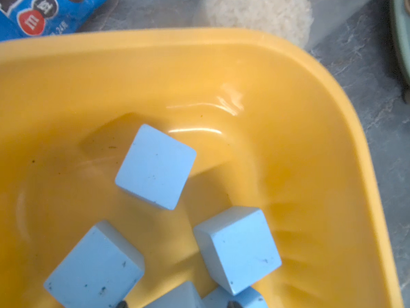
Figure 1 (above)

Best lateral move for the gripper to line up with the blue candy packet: left.
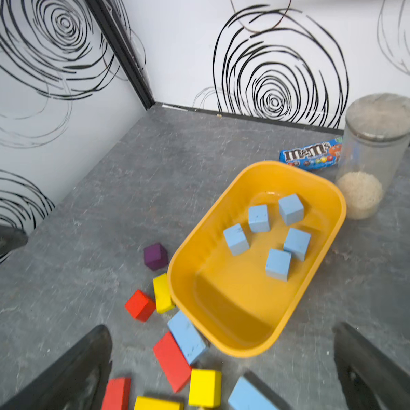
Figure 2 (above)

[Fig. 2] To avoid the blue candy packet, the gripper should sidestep left.
